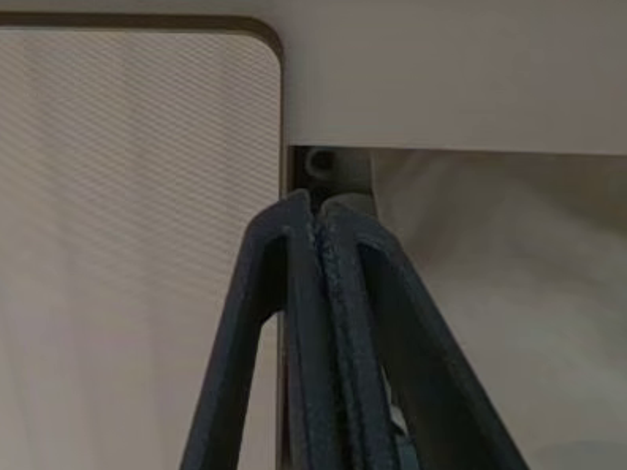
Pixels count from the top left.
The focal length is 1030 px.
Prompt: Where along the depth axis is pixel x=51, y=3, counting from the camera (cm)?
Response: Maybe 45.1 centimetres.

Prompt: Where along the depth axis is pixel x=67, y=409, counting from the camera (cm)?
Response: Maybe 61.9 centimetres.

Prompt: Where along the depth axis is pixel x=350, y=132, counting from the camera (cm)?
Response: Maybe 50.3 centimetres.

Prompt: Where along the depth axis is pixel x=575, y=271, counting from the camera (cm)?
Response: Maybe 74.9 centimetres.

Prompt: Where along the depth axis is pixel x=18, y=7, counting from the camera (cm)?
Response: Maybe 45.2 centimetres.

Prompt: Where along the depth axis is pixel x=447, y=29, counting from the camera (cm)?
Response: Maybe 46.0 centimetres.

